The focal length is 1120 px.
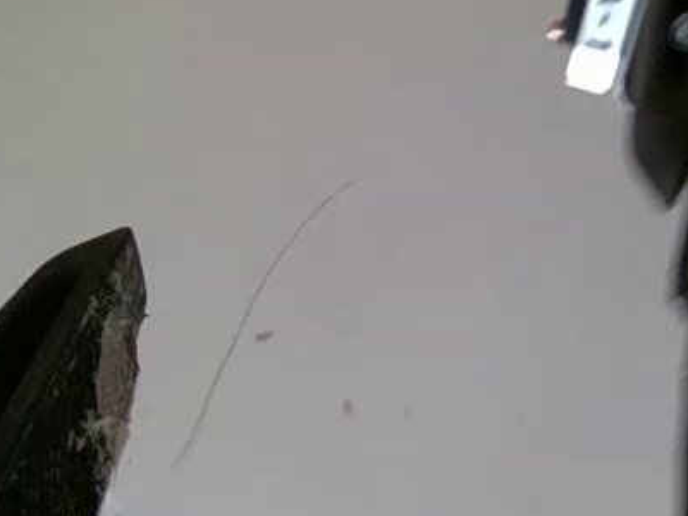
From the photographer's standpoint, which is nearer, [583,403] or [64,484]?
[64,484]

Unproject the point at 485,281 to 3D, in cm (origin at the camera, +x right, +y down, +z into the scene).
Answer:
(6.5, 1.1, 50.9)

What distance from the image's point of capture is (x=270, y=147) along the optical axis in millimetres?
512

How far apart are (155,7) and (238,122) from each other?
0.212ft

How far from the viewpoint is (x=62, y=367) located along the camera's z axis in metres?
0.11

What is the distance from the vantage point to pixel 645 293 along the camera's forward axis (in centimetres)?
52.2

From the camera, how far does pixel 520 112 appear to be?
539 mm

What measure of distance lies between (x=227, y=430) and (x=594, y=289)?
181mm

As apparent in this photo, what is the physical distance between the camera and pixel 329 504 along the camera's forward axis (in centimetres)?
46.6

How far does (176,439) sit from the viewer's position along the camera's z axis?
1.525 ft

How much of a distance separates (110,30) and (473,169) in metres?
0.17

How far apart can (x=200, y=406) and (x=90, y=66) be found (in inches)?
6.19

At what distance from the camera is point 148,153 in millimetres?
501

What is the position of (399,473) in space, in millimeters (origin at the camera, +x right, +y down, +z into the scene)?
(24, 92, 476)

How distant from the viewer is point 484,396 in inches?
19.38

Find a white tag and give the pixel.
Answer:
(608, 0)
